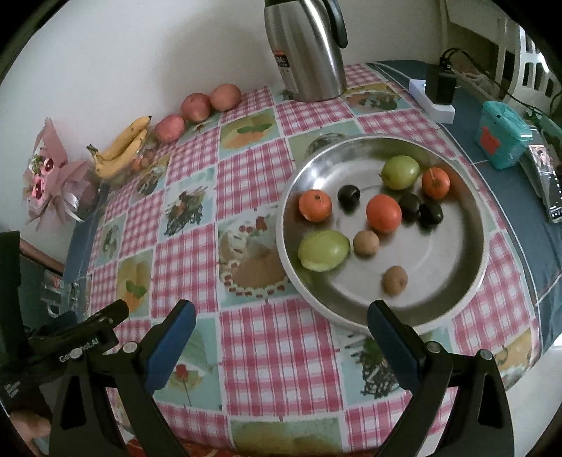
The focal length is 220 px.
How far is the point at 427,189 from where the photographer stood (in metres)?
0.202

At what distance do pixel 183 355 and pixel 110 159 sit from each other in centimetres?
55.1

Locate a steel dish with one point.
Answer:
[467, 225]

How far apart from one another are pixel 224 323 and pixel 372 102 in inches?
16.89

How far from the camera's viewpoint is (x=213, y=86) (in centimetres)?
42.8

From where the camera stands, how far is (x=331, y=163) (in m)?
0.256

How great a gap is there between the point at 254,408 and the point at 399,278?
0.198m

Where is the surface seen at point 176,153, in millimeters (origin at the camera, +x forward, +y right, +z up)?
(422, -236, 200)

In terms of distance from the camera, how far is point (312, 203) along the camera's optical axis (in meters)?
0.228

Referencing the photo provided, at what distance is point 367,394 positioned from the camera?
0.507ft

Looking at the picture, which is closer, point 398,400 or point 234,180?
point 398,400

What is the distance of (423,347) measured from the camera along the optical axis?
6.1 cm

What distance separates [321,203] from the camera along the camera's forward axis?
22.6 cm

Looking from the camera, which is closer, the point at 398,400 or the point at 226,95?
the point at 398,400

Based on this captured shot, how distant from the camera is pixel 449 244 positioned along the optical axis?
0.186 metres

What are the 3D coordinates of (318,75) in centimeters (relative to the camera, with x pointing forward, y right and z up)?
(30.4, 7.0, 30.5)

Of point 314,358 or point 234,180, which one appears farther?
point 234,180

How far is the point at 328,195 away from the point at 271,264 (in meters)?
0.101
